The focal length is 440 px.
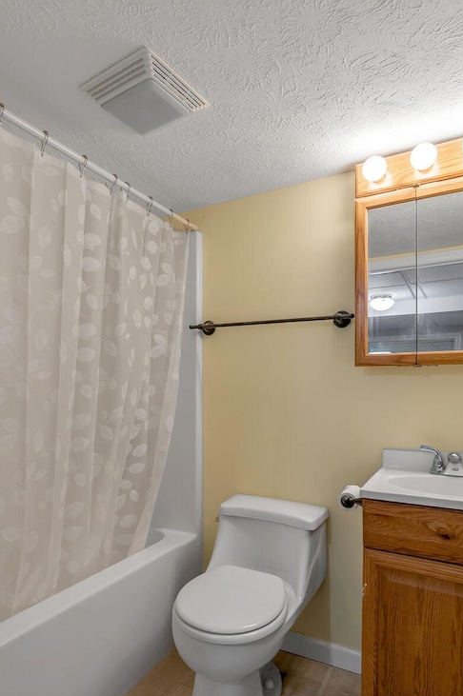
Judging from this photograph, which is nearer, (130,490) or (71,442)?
(71,442)

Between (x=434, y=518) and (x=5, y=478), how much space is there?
1318 millimetres

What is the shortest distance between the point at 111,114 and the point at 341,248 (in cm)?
107

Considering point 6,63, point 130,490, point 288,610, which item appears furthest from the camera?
point 130,490

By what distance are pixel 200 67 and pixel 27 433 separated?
4.05 feet

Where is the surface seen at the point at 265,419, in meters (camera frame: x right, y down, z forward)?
(0.16, 0.35, 2.12)

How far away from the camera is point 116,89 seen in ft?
4.57

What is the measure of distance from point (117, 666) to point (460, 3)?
2329mm

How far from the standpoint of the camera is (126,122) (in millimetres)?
1529

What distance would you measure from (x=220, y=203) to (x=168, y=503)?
158 cm

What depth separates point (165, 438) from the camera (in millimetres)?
2014

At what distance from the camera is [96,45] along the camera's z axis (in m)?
1.24

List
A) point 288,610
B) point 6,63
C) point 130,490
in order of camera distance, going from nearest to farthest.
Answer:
point 6,63, point 288,610, point 130,490

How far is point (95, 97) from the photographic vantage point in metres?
1.42

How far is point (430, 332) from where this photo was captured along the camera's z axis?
174 centimetres

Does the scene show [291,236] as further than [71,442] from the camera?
Yes

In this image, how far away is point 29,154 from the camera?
4.54 ft

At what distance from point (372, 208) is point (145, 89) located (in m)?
1.00

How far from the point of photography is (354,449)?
1.91 m

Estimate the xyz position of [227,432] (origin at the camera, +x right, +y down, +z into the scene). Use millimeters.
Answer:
(-24, 430, 2221)

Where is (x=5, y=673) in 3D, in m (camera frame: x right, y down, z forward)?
(-0.65, 0.94, 1.22)

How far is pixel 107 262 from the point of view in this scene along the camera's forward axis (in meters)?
1.74

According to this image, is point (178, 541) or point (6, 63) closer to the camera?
point (6, 63)
